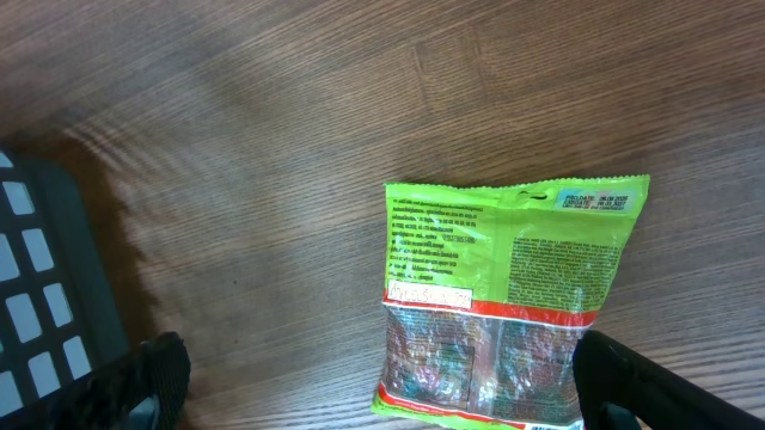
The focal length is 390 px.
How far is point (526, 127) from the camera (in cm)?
23.7
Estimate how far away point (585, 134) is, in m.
0.23
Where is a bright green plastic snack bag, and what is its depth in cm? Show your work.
Location: (506, 252)
Endpoints: (385, 291), (600, 305)
Apparent span = sqrt((600 - 385)**2 + (305 - 291)**2) = 215 px
Physical span ~ 12.3 cm
Depth = focal length * physical span / apparent span = 390 * 12.3 / 215 = 22.3 cm
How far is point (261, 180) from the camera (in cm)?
26.6
